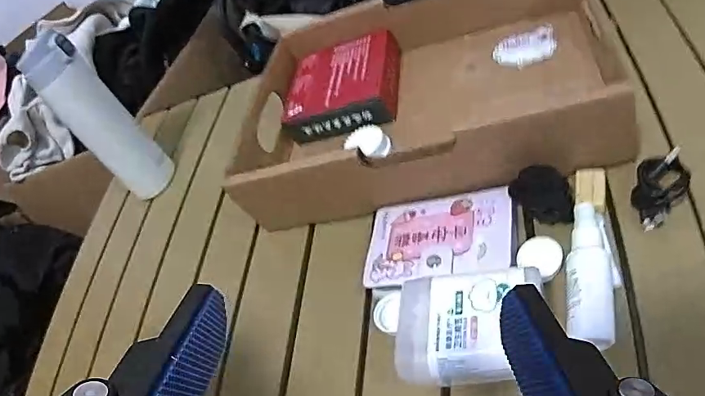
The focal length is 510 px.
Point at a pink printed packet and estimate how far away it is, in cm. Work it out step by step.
Pixel: (442, 236)
Edge pixels: (367, 251), (514, 226)
Size in the image = √((514 − 367)² + (251 − 226)²) = 149 px
Physical size ≈ 10.5 cm
Depth = focal length × physical size ÷ size in the image = 510 × 10.5 ÷ 149 = 35.9 cm
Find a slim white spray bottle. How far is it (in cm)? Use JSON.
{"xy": [587, 276], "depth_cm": 26.2}
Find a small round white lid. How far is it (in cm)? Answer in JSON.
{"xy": [541, 258], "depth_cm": 30.0}
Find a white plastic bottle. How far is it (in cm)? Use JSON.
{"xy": [455, 334], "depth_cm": 25.7}
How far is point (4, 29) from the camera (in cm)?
125.4
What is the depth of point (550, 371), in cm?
8.1
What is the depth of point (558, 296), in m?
0.289
